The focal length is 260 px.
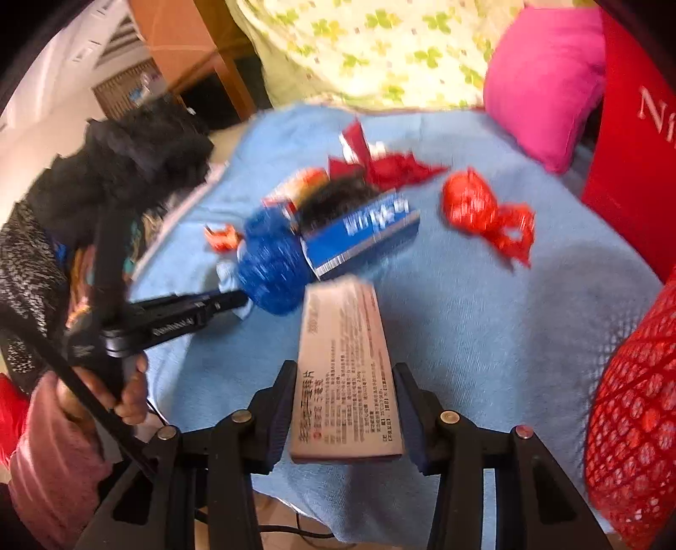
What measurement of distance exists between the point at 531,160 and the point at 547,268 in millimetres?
233

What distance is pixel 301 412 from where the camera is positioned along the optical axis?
102mm

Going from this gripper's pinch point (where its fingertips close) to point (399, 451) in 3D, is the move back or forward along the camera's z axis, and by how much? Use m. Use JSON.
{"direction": "back", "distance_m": 0.044}

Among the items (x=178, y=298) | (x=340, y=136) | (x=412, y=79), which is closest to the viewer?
(x=178, y=298)

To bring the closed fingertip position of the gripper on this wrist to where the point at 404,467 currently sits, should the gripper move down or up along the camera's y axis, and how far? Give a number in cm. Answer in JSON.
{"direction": "down", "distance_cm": 7.1}

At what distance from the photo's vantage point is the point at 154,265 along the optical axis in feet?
1.38

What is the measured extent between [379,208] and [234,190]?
432 mm

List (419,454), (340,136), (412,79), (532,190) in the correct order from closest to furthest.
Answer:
(419,454), (532,190), (340,136), (412,79)

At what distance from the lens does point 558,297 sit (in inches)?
6.53

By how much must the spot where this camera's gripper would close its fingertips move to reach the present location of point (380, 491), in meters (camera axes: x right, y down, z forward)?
(0.023, 0.087, 0.002)

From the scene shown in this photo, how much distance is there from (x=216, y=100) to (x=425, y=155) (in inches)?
39.81

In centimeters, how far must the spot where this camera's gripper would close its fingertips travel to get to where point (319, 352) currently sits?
1.6

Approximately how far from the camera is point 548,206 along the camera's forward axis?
0.734 ft

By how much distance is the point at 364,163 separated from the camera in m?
0.29

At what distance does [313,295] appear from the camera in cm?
17.2

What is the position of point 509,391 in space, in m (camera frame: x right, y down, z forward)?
(0.116, 0.064, 0.145)

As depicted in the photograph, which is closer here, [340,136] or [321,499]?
[321,499]

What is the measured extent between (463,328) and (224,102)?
1188mm

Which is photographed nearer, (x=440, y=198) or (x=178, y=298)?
(x=178, y=298)

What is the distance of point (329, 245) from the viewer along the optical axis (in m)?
0.19

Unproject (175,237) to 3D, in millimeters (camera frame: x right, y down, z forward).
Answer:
(-352, -129, 456)

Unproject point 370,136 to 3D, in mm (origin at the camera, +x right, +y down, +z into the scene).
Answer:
(58, -335, 460)

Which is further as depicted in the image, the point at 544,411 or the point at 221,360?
the point at 221,360

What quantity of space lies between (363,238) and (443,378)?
11.5 cm

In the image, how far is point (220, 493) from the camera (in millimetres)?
45

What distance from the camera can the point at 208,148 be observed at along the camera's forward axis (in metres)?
0.68

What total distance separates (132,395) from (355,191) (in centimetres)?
27.5
